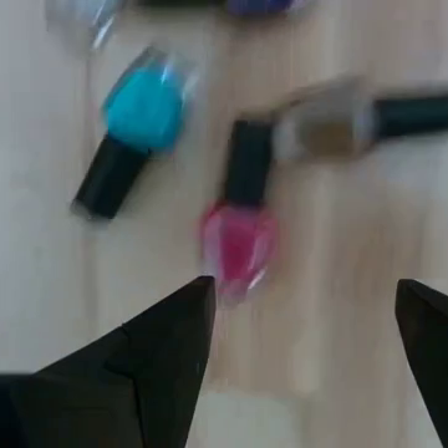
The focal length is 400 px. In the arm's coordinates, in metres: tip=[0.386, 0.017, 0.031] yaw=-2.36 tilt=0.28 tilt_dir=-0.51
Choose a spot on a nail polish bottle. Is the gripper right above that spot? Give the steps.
Nail polish bottle: pixel (238, 224)
Spot straight below the gripper: (303, 264)
Offset right in the image ≈ -0.023 m
Offset up in the image ≈ 0.015 m
Image right, in the arm's axes = (cos(yaw), sin(yaw)) = (cos(-2.36), sin(-2.36)) = (-0.710, -0.704)
Image up, in the arm's axes = (-sin(yaw), cos(yaw)) = (0.704, -0.710)
Move = offset right * image right + offset up * image up = -0.023 * (-0.710, -0.704) + 0.015 * (0.704, -0.710) = (0.027, 0.006) m
New position = tip + move = (0.386, 0.017) + (0.027, 0.006) = (0.413, 0.023) m
Length of the move = sqrt(0.027^2 + 0.006^2) = 0.028 m
Lined up (within 0.02 m)? 0.028 >= 0.02, so no
